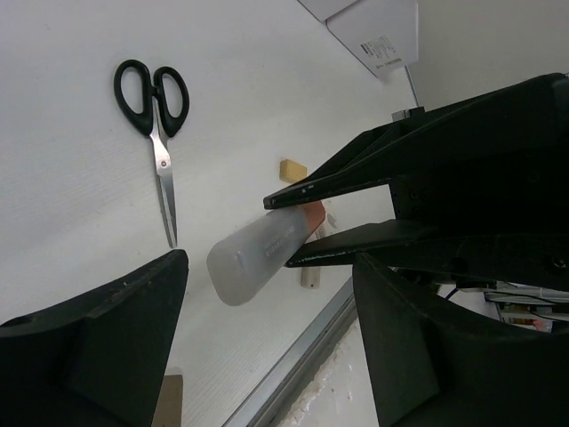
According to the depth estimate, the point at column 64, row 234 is 24 centimetres from the camera.
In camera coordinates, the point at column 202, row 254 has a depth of 31 centimetres.
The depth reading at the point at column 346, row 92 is 51 centimetres.
